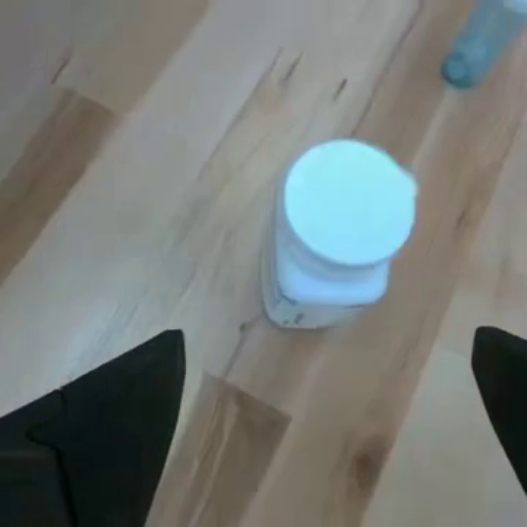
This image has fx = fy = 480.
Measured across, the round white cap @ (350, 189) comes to 0.04 meters.
